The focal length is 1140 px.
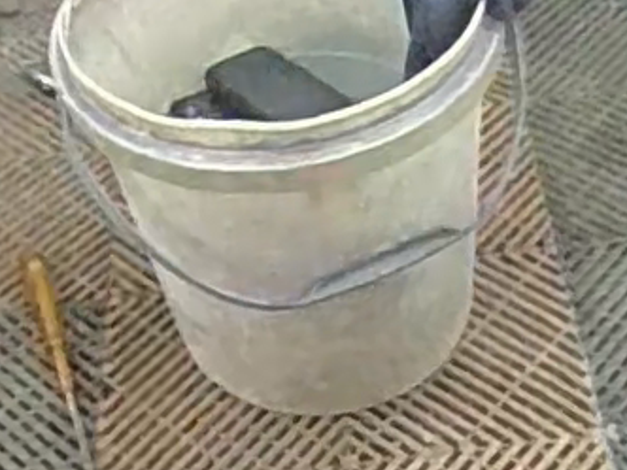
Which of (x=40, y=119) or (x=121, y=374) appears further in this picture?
(x=40, y=119)

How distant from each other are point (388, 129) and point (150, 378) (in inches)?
14.75

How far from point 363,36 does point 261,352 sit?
26.9cm

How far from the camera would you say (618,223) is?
1009 millimetres

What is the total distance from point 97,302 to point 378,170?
39.9 cm

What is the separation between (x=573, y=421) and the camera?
0.88 metres

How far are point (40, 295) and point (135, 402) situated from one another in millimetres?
144

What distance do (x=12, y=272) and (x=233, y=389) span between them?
26.5 cm

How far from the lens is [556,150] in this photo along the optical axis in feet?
3.52

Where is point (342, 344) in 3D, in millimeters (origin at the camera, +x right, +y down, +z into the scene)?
(21, 80, 829)

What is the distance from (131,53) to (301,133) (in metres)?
0.22

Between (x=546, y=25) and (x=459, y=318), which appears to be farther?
(x=546, y=25)

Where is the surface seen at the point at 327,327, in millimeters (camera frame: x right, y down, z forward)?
(10, 66, 806)

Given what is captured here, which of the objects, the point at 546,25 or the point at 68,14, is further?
the point at 546,25

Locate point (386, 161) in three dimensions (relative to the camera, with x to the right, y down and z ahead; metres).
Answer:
(0.044, -0.044, 0.697)

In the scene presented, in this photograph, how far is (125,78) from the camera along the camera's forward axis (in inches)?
33.26

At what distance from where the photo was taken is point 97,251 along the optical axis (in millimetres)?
1036

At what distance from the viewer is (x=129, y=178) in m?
0.72

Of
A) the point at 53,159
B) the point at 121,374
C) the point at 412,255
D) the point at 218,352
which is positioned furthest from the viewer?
the point at 53,159

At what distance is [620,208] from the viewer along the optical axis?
3.349ft

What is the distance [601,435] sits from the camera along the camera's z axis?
867mm

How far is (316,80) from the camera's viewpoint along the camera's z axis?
3.115ft

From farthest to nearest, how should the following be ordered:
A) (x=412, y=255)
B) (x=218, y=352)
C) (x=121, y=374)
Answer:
(x=121, y=374) > (x=218, y=352) > (x=412, y=255)
